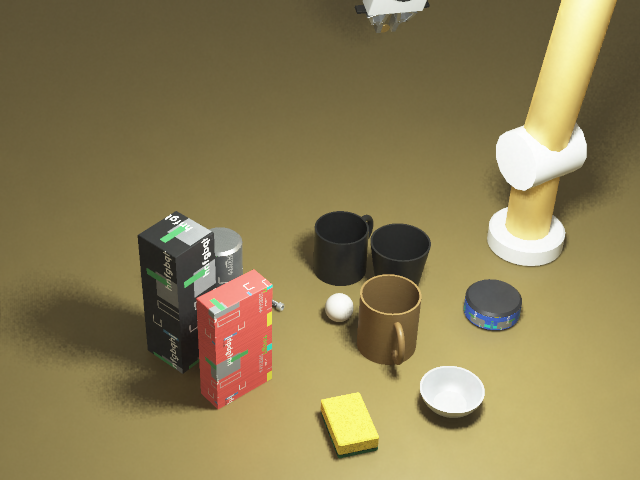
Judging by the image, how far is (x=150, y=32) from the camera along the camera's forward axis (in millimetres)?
2397

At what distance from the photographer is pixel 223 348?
4.991ft

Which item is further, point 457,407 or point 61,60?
point 61,60

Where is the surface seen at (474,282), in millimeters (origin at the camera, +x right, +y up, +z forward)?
(242, -67, 1808)

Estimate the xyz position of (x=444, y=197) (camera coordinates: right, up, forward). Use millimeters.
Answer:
(213, 73, 1980)

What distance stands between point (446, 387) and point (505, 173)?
367 millimetres

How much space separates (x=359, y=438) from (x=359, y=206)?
0.54m

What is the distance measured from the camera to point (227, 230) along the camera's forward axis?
1.70 m

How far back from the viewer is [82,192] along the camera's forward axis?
1961 mm

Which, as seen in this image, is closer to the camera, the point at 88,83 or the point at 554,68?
the point at 554,68

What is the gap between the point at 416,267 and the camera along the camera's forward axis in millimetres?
1720

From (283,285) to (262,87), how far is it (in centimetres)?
58.4

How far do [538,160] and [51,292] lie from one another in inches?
29.97

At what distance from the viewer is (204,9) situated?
2.48 m

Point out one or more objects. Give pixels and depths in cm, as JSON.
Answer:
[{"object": "mug", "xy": [338, 256], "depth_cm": 175.5}, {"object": "bowl", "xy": [451, 391], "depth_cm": 161.8}]

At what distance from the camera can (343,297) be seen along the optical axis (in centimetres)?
170.8

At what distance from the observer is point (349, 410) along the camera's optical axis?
5.097 feet
